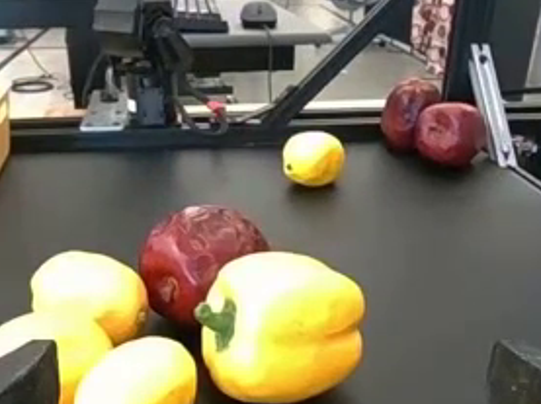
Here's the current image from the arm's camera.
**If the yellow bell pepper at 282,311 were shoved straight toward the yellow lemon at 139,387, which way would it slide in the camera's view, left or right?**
left

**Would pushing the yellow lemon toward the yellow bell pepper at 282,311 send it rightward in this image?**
yes

